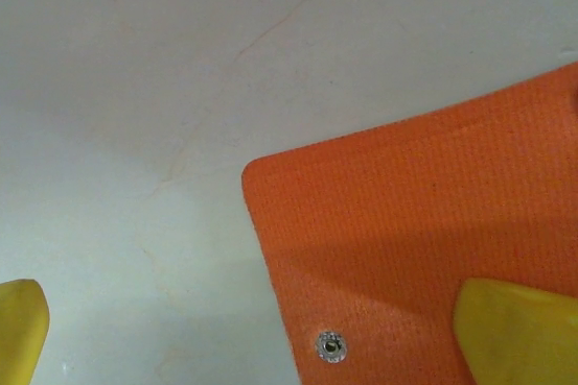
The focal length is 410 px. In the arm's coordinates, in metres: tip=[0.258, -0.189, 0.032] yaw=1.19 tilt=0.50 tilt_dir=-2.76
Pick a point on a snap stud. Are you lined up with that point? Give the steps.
Snap stud: at (330, 346)
Where the gripper would land: (273, 272)
Offset right in the picture ≈ 0.015 m
Offset up in the picture ≈ -0.018 m
Picture right, in the arm's axes = (cos(yaw), sin(yaw)) = (cos(1.19), sin(1.19)) = (0.372, 0.928)
Picture up, in the arm's axes = (-sin(yaw), cos(yaw)) = (-0.928, 0.372)
Move = offset right × picture right + offset up × picture up = 0.015 × (0.372, 0.928) + (-0.018) × (-0.928, 0.372) = (0.022, 0.007) m
Goal = tip + move = (0.258, -0.189) + (0.022, 0.007) = (0.280, -0.182) m
Distance to move = √(0.022² + 0.007²) = 0.023 m
Lined up (within 0.02 m)? 0.023 ≥ 0.02, so no
